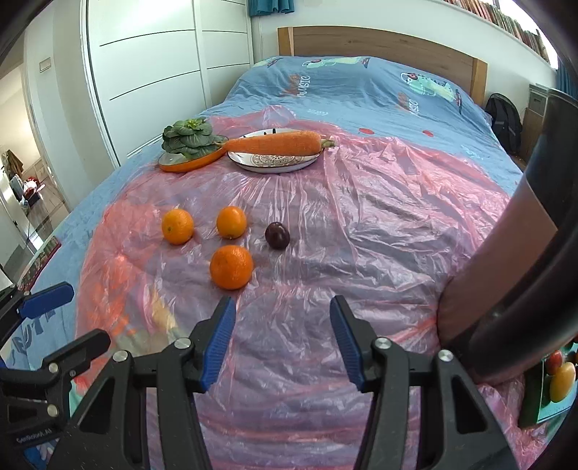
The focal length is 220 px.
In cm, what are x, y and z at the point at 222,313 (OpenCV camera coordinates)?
(-2.8, 3.3, 9.8)

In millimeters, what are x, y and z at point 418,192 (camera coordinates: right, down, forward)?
(206, -76, 283)

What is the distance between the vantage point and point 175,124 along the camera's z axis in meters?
0.395

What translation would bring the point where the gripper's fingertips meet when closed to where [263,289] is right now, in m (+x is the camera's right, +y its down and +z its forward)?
(-0.019, 0.008, 0.080)

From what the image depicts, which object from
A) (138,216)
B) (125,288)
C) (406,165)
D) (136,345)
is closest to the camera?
(136,345)

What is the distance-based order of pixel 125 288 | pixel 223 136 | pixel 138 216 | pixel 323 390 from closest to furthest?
pixel 323 390 → pixel 125 288 → pixel 138 216 → pixel 223 136

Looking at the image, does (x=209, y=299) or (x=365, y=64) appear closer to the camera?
(x=209, y=299)

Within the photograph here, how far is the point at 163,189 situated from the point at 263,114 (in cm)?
32.7

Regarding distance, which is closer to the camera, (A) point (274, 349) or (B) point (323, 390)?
(B) point (323, 390)

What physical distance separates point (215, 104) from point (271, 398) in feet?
5.077

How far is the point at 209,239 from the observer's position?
26.3 centimetres

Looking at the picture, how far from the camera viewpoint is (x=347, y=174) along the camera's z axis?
0.326m

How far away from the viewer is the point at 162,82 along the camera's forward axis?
792mm

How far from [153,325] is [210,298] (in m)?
0.067

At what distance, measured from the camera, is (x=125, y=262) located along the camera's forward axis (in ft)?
0.777

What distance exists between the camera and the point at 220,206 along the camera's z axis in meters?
0.302

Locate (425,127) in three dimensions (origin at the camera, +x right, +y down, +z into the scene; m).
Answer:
(0.483, -0.390, 0.560)

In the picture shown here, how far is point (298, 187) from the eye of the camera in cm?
31.2

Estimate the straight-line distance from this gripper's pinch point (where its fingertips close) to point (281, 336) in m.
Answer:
0.063

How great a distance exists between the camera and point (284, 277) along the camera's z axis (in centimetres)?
21.5

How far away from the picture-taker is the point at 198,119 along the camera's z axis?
0.417m

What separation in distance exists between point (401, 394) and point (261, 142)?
0.404m

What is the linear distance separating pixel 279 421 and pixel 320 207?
0.772ft

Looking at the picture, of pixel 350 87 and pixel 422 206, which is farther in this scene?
pixel 350 87

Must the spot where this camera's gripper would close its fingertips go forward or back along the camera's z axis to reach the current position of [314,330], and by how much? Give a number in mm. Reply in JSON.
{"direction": "forward", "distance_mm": 47}

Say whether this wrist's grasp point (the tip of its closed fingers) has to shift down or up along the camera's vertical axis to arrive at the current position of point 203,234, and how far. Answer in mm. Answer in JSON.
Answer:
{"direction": "up", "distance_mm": 47}

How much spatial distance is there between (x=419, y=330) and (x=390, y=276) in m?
0.062
